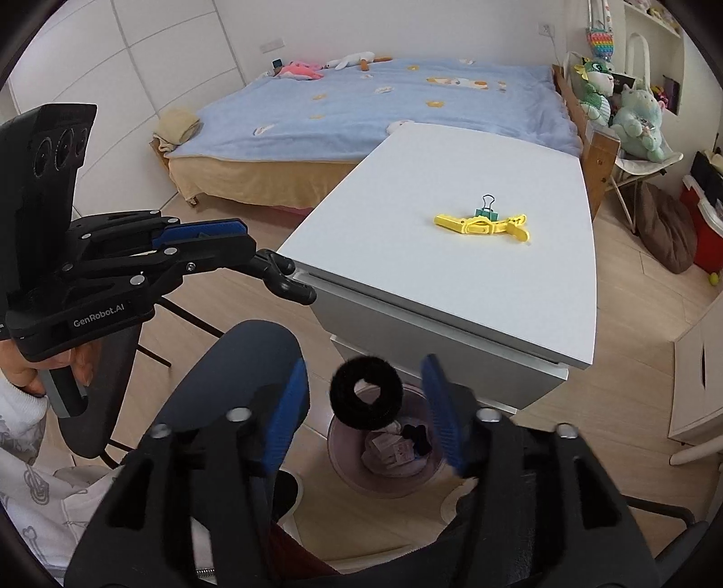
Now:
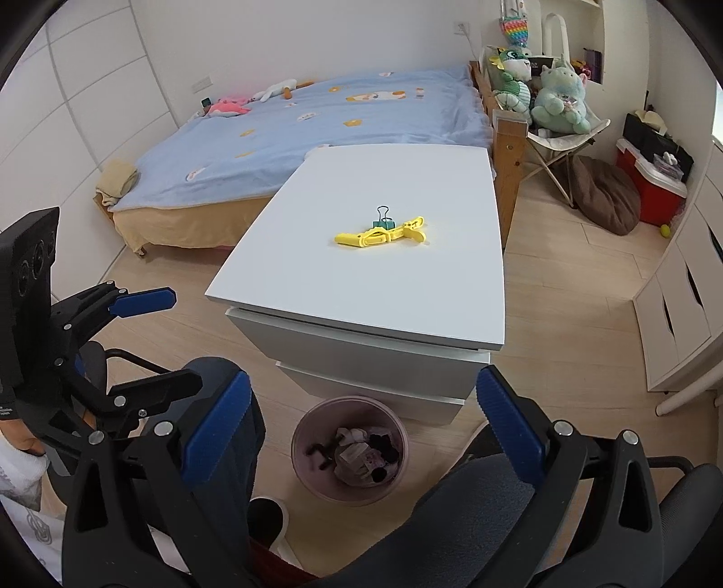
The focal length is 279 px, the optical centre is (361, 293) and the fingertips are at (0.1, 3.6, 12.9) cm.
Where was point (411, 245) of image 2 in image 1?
[513, 242]
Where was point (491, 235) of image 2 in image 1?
[587, 248]
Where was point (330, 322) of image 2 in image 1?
[411, 304]
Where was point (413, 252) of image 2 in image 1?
[514, 250]
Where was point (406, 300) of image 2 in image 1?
[506, 300]
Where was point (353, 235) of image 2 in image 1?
[455, 219]
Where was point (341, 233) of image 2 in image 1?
[442, 215]
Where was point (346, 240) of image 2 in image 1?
[448, 224]
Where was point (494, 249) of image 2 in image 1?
[589, 264]
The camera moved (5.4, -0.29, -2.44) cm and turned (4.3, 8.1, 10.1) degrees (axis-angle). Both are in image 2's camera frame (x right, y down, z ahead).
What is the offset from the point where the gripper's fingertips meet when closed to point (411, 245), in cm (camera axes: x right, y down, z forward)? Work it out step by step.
Match in image 1: (513, 242)
Lens distortion: too large to triangulate
Depth by eye ~ 30.3 cm
Right of the camera ~ 5.6 cm
Down from the camera ~ -5.3 cm
Offset = (right, down, depth) - fingertips = (5.6, -5.3, 30.3) - (0.1, 3.6, 12.9) = (5.5, -8.9, 17.4) cm
Is that point where the fingertips would close? no
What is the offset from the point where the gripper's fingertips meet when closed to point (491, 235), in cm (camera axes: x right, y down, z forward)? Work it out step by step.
Match in image 1: (587, 248)
Lens distortion: too large to triangulate
Depth by eye ~ 29.2 cm
Right of the camera ~ 15.0 cm
Down from the camera ~ -6.6 cm
Offset = (right, down, depth) - fingertips = (15.0, -6.6, 29.2) - (0.1, 3.6, 12.9) = (14.9, -10.2, 16.3) cm
Is that point where the fingertips would close? no
